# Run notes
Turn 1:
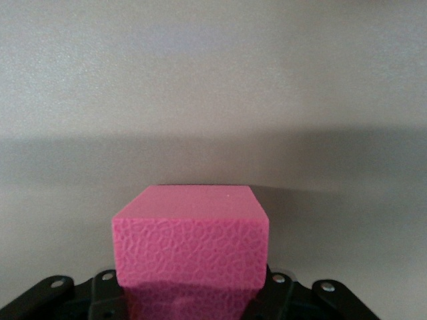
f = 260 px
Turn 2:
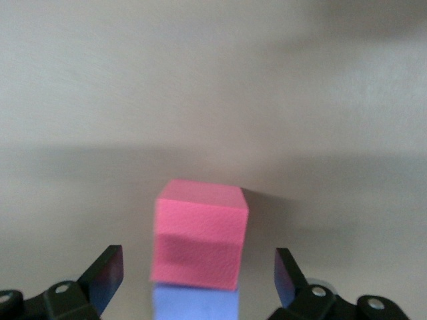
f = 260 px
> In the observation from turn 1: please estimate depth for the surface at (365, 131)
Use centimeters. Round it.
15cm
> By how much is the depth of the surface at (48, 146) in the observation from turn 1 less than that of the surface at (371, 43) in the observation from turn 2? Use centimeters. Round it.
5cm
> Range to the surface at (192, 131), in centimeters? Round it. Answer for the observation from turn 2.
22cm
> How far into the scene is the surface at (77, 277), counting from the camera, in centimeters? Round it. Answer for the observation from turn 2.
24cm
